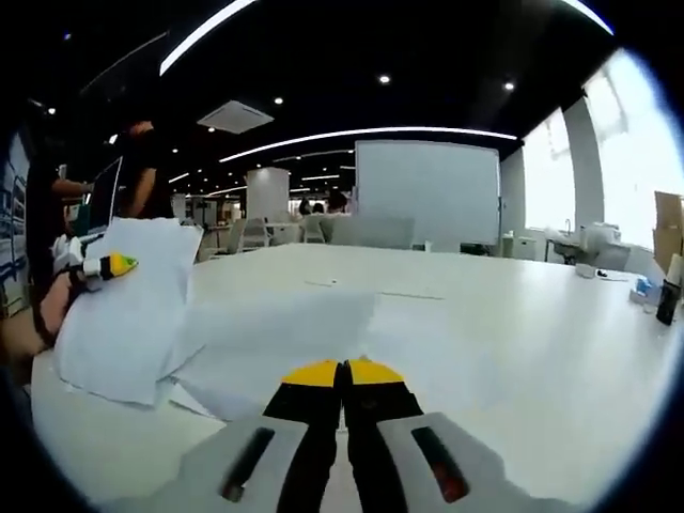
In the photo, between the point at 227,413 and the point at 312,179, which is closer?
the point at 227,413

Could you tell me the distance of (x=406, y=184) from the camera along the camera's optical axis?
3.972ft

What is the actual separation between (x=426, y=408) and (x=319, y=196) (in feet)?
16.095

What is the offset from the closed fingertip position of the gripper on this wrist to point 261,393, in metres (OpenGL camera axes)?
(-0.081, -0.060, -0.034)

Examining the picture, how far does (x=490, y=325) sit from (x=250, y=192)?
498.1cm

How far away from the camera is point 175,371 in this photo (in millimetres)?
164

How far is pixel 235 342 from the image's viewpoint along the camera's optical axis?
23.9 cm

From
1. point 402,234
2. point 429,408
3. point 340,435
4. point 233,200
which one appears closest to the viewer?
point 340,435

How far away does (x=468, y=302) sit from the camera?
36.6 cm

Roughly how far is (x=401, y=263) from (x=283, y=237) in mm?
3133

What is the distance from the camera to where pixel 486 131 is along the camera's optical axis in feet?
10.091

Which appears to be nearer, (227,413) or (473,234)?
(227,413)

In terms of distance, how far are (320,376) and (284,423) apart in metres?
0.035

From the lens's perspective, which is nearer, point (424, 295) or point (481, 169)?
point (424, 295)

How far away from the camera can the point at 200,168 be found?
14.755ft

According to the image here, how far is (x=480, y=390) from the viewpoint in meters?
0.152

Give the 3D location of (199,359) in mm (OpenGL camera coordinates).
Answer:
(-156, -109, -193)

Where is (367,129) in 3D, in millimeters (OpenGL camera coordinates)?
(460, 2441, -3715)

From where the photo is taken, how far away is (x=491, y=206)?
1.124 meters

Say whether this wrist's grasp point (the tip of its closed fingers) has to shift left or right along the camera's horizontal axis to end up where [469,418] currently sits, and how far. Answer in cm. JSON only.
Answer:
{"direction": "right", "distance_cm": 8.9}

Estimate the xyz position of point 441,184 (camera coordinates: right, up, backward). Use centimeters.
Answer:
(57.6, 43.9, -116.8)

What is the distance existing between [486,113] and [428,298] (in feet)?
13.217

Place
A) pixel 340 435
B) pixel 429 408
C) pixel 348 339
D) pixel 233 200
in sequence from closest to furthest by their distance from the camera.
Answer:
pixel 340 435 < pixel 429 408 < pixel 348 339 < pixel 233 200

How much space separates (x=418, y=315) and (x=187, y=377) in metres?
0.317

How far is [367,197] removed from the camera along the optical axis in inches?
49.98

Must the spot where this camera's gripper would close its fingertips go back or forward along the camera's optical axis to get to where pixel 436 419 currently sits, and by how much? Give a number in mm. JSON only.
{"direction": "back", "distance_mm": 70}

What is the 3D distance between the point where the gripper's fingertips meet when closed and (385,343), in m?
0.137
